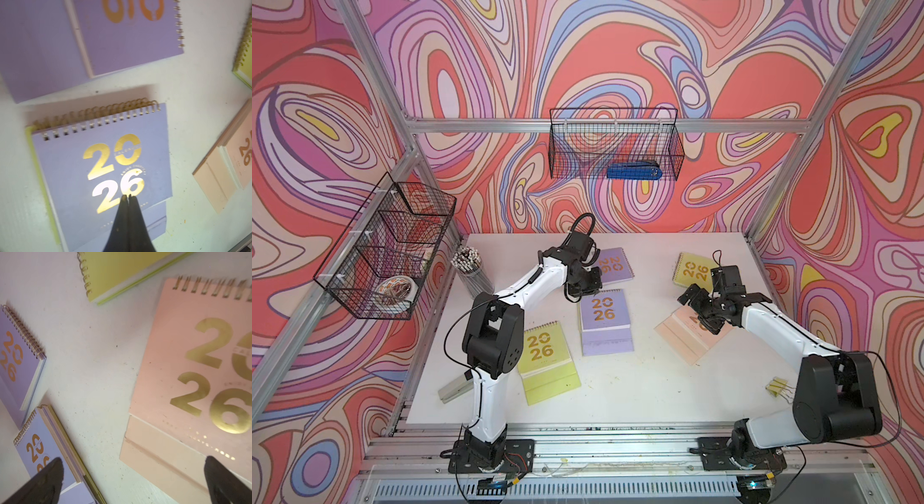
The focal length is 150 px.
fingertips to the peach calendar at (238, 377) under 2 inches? no
